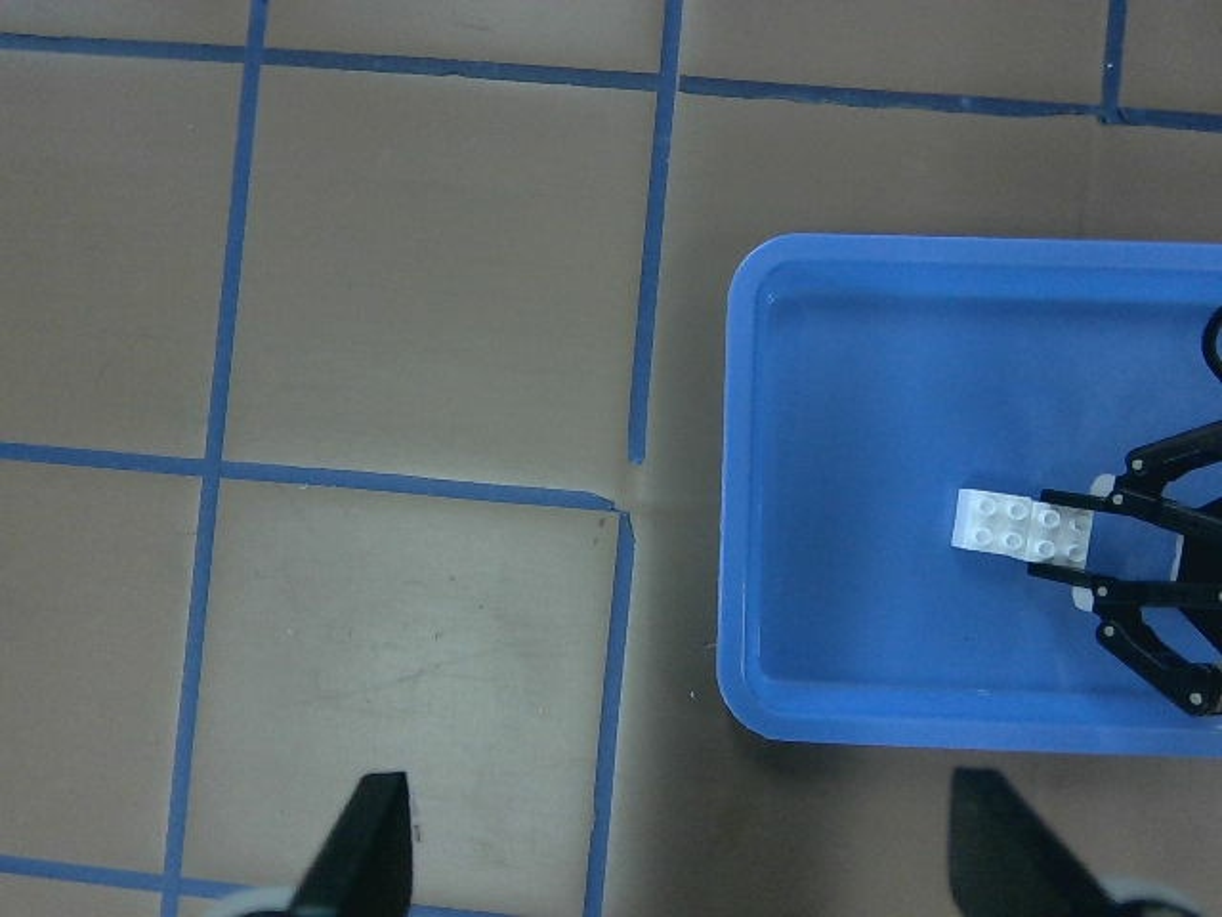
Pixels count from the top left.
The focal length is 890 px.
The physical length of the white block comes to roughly 6.8 cm.
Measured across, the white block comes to 3.1 cm.
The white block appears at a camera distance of 46.8 cm.
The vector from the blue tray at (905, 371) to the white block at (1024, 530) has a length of 10.5 cm.
